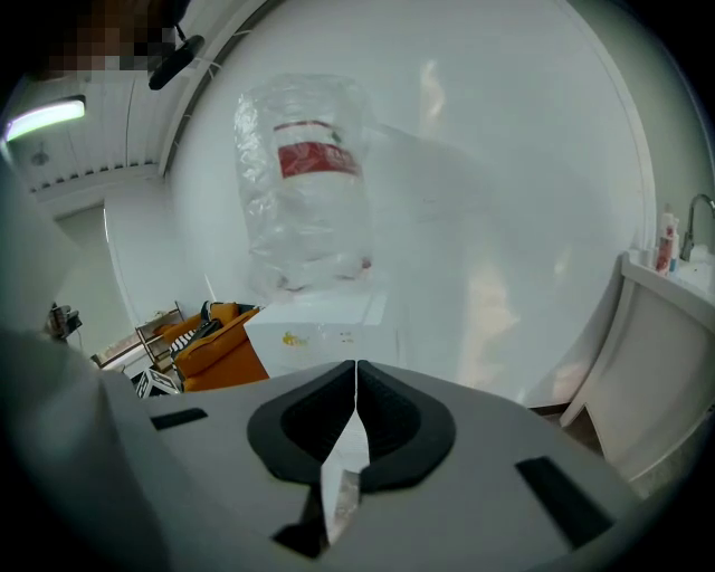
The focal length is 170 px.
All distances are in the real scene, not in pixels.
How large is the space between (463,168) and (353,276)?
0.393 m

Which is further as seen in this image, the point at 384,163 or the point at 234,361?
the point at 234,361

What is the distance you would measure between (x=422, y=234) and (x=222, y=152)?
1.275 meters

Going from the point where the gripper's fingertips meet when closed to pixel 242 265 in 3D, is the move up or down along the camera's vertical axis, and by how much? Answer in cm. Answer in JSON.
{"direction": "up", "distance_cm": 16.6}

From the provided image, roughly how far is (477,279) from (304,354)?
453mm

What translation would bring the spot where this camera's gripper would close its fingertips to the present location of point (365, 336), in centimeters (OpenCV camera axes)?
(1.5, 1.5, 10.2)

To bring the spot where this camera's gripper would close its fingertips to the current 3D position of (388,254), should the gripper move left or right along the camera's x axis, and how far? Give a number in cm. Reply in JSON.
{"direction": "right", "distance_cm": 8.9}

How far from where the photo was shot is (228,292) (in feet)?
3.877

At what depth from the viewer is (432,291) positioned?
0.462 metres

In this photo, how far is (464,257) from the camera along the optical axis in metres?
0.404

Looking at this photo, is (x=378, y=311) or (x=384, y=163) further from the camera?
(x=384, y=163)

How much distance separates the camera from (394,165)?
1.321 feet

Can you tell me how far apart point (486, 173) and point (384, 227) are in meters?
0.308

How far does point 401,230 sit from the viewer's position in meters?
0.449

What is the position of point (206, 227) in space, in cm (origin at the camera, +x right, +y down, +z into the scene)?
(-127.1, -46.2, 107.5)

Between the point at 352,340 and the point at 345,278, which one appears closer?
the point at 352,340

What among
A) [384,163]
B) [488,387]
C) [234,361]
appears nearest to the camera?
[384,163]

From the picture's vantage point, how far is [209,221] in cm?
102.2

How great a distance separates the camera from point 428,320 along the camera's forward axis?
1.611 ft

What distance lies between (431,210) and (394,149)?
201mm

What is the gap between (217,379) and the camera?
585 mm

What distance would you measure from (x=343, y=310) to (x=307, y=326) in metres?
0.056

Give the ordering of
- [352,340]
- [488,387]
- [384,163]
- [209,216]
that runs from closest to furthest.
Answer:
[352,340] → [384,163] → [488,387] → [209,216]

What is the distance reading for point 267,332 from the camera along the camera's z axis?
10.18 inches

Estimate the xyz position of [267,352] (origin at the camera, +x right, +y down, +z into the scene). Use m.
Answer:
(-0.172, 0.130, 0.280)

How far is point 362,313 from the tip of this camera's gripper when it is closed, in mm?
122

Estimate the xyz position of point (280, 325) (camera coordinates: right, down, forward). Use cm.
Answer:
(-12.1, 6.6, 24.3)
